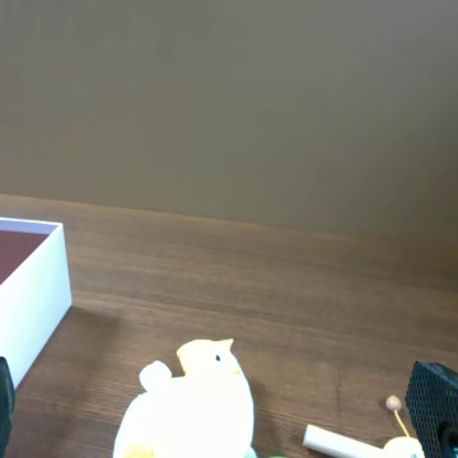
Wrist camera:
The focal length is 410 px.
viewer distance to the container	299 millimeters
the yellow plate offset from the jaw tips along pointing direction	Not visible
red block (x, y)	Red block not found
